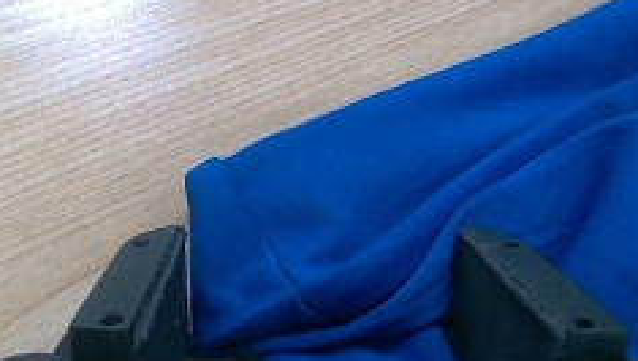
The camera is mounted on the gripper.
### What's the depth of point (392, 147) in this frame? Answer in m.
roughly 0.121 meters

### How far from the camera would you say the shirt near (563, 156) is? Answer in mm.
roughly 121 millimeters

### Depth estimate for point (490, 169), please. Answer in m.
roughly 0.120 meters

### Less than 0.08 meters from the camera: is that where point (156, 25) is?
no

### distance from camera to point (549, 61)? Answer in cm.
roughly 14.8 centimeters

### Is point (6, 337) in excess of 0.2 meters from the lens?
no

